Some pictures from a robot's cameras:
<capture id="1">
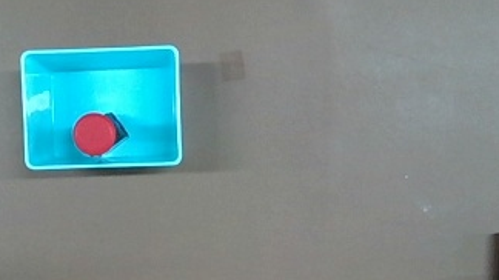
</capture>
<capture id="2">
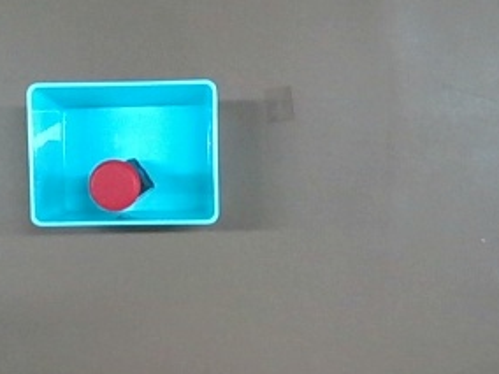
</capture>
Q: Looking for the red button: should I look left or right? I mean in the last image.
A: Left.
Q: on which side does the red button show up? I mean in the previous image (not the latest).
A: Left.
